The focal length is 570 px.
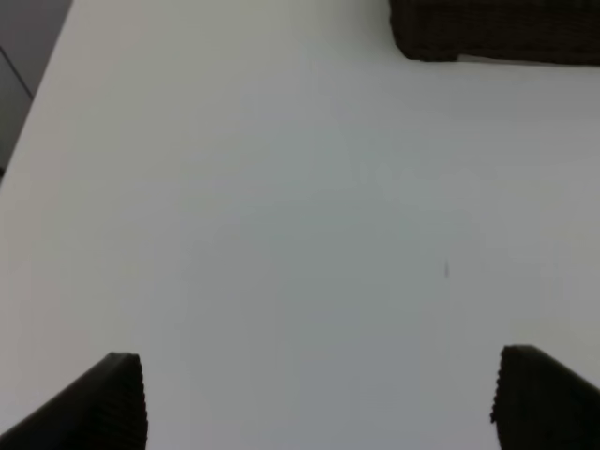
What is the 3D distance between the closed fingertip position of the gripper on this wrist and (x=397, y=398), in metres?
0.266

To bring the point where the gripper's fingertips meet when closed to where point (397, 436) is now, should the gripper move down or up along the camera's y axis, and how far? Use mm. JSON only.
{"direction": "down", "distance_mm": 100}

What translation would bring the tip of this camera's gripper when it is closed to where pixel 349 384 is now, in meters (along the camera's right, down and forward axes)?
(0.026, 0.072, 0.252)

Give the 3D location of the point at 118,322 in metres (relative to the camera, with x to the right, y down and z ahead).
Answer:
(-0.130, 0.065, 0.398)

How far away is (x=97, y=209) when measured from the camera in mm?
441

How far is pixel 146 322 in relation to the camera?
1.308 ft

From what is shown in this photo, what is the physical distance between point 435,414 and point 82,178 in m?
0.316

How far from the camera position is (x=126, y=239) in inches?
16.87

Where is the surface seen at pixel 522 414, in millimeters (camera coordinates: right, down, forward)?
(42, 36, 110)

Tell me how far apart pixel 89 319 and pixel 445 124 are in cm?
31.4

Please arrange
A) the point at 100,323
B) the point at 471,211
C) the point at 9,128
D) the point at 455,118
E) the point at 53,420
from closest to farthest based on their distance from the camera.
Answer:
the point at 53,420 → the point at 100,323 → the point at 471,211 → the point at 455,118 → the point at 9,128

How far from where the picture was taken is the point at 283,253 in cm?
42.1

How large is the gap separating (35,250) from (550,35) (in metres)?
0.431

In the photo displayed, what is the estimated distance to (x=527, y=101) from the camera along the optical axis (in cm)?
47.8

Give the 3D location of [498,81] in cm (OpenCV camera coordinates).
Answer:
(16.5, -12.6, 48.9)

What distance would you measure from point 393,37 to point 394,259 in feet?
0.715

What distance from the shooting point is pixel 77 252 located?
1.392 ft

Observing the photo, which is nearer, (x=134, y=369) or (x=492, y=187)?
(x=134, y=369)

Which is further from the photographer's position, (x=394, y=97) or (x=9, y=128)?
(x=9, y=128)

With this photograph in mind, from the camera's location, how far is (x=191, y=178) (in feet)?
1.484

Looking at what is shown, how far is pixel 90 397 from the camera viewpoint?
9.7 cm

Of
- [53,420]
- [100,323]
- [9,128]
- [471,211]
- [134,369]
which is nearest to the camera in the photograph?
[53,420]

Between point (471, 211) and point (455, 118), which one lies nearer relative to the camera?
point (471, 211)

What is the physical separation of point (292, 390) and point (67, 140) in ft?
0.908

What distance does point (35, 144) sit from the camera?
0.469 m

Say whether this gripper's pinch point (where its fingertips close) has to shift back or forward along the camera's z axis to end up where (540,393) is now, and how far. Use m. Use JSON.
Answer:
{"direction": "back", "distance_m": 0.021}

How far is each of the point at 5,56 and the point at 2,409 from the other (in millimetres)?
790
